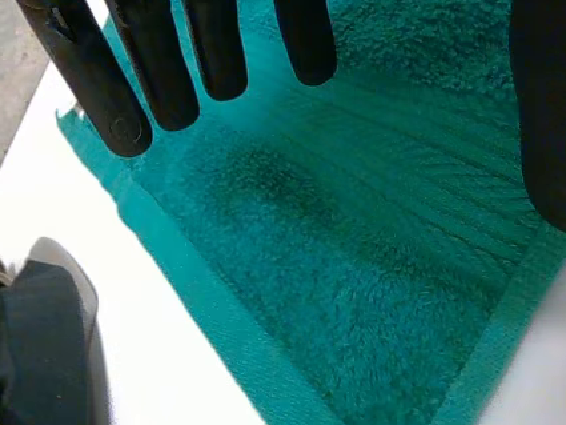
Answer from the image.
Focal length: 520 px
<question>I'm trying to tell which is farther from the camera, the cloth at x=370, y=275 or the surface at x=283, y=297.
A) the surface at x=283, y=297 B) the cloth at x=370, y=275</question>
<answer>A) the surface at x=283, y=297</answer>
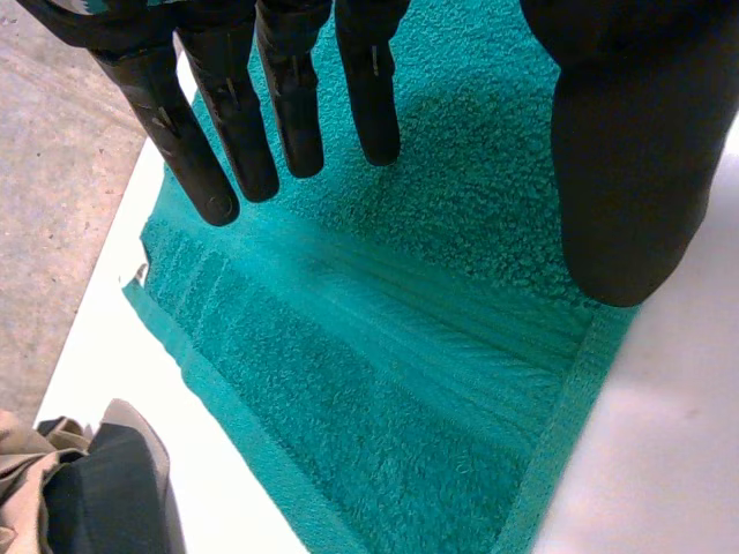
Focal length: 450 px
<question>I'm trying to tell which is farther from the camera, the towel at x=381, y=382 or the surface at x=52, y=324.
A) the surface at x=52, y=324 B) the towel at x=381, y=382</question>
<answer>A) the surface at x=52, y=324</answer>
